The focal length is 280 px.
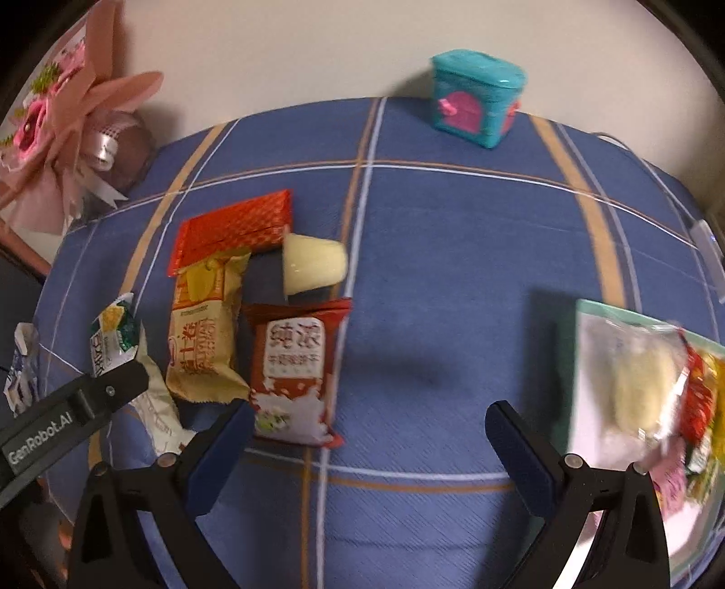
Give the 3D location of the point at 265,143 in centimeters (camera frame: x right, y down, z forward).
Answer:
(-11.0, -18.9, 24.3)

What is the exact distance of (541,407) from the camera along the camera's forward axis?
0.134 m

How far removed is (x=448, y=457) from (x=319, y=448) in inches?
2.77

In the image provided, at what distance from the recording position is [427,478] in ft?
0.424

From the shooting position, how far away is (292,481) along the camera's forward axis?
134 millimetres

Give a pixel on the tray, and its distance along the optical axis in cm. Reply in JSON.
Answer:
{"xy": [569, 363], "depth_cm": 12.3}

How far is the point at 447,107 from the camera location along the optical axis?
7.64 inches

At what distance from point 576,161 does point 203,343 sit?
37.1 centimetres

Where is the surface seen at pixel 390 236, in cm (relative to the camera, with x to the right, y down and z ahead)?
(1.6, -5.6, 18.1)

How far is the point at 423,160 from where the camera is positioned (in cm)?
20.7

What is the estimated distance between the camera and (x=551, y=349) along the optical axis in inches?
5.69

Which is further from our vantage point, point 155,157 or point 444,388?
point 155,157

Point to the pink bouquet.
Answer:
[68,132]

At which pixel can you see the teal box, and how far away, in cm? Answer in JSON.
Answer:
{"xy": [476, 102], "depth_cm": 17.2}

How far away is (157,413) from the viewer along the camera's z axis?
4.60 inches

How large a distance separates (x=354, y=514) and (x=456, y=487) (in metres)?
0.057

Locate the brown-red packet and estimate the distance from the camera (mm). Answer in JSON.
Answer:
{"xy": [295, 372], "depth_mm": 134}

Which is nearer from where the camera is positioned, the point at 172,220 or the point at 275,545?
the point at 275,545

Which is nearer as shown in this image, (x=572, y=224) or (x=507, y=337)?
(x=507, y=337)

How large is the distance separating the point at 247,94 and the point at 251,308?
12.78 inches

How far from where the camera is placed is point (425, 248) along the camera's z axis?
0.576ft

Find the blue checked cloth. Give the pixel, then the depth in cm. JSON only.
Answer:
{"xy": [453, 281], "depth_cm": 16.6}
